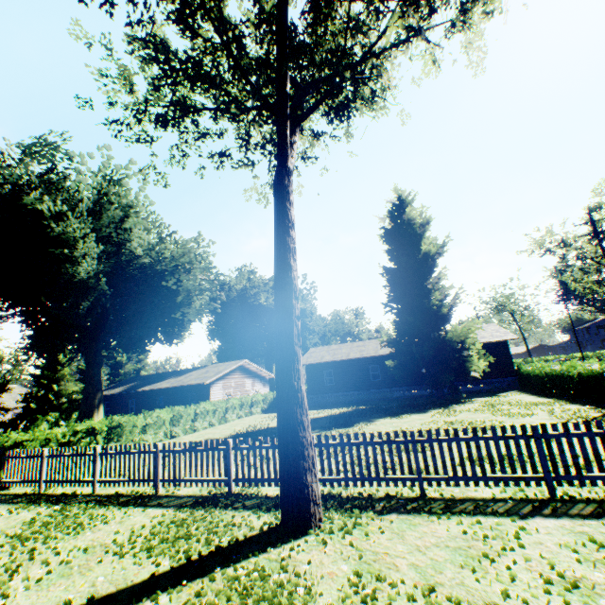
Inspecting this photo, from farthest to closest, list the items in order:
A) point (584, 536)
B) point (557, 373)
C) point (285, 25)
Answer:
point (557, 373), point (285, 25), point (584, 536)

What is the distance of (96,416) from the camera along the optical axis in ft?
95.4

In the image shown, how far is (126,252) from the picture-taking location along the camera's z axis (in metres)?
25.5

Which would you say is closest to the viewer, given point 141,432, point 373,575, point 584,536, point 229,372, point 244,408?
point 373,575

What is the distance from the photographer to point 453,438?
695 cm

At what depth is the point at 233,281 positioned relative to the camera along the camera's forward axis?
153ft

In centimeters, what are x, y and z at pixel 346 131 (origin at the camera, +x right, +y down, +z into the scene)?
(217, -843, 1495)

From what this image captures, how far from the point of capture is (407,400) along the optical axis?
28.2 metres

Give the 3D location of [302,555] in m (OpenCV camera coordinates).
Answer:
(-0.01, 4.21, 5.04)

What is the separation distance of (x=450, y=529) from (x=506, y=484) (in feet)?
6.96

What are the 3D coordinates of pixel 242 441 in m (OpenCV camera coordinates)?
(-1.70, 3.95, 8.58)

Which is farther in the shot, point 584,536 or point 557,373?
point 557,373

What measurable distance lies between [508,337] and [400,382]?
35.1ft

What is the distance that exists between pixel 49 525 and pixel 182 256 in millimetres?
20670

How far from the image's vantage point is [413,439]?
7.15 m

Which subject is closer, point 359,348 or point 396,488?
point 396,488

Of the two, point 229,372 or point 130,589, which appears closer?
point 130,589

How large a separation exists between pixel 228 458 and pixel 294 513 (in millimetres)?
3353

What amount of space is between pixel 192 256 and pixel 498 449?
2401 cm

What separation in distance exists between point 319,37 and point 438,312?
68.9 ft

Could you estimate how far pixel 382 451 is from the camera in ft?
24.3

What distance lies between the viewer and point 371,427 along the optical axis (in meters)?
16.1

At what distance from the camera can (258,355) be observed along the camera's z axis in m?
55.7
